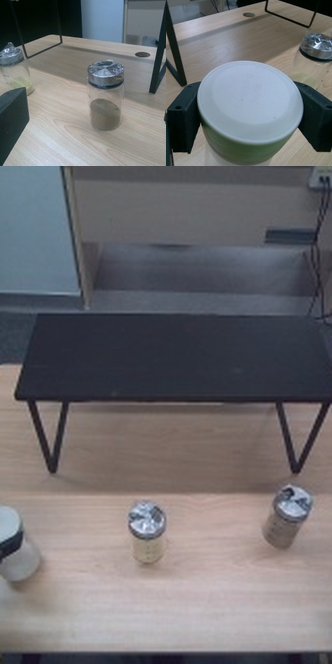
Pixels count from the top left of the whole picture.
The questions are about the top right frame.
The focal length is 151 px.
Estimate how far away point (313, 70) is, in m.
0.28
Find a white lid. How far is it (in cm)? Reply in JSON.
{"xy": [249, 100], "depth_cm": 7.9}
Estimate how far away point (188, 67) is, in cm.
40.1
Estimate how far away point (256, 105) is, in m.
0.08
